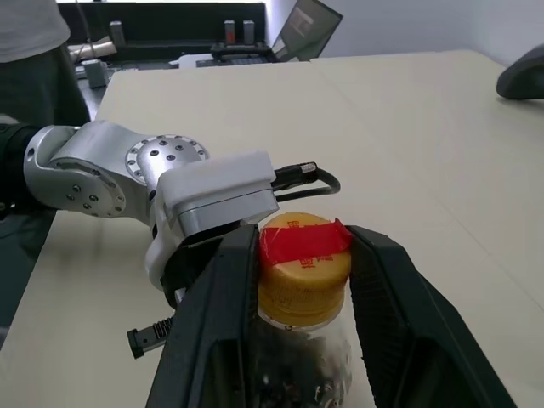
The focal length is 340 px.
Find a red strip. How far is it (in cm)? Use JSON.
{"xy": [282, 244], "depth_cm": 9.0}
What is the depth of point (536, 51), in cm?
49.3
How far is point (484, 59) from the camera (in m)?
0.744
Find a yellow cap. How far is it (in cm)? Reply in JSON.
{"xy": [301, 292], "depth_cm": 8.4}
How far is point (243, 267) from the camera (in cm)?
7.4
